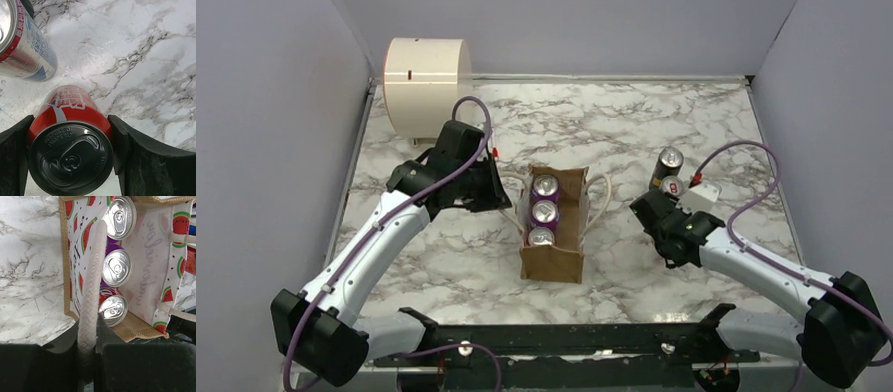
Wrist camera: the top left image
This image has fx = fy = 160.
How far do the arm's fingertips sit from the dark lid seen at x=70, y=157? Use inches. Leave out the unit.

2.2

